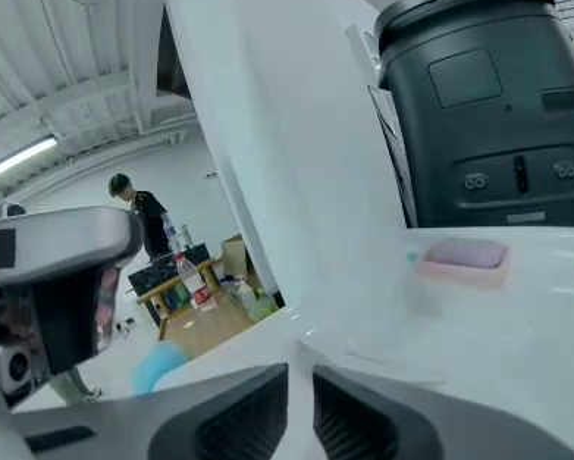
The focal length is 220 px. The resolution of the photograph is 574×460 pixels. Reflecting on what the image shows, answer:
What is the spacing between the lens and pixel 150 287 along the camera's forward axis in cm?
117.6

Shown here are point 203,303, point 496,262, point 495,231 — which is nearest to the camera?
point 496,262

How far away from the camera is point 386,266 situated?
329 millimetres

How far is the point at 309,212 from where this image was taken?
32.2cm

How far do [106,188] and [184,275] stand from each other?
3207mm

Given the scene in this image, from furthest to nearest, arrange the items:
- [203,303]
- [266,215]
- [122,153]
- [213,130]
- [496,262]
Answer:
1. [122,153]
2. [213,130]
3. [203,303]
4. [266,215]
5. [496,262]

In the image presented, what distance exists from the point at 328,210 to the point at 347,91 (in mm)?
229

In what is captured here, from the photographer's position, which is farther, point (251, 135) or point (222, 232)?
point (222, 232)

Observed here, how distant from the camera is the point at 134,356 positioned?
6.922 feet

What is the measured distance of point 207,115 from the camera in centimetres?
118.5

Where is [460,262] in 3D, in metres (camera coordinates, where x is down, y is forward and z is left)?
(0.035, 0.224, -0.212)

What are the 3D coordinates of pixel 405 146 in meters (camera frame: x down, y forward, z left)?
(-0.246, 0.569, -0.332)

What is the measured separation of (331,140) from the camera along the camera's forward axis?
342 mm

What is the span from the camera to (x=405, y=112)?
0.525 m

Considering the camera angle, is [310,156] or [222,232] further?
[222,232]

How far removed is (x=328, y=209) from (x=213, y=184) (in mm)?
3721

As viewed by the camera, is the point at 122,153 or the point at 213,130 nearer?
the point at 213,130

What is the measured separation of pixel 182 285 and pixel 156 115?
2912mm

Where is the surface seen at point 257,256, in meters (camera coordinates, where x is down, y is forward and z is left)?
(0.155, 1.303, 0.176)

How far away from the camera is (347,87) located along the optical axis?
368 millimetres

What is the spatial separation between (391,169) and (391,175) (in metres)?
0.013

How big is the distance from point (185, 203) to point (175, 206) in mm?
172

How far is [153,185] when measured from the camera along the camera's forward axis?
323.1cm
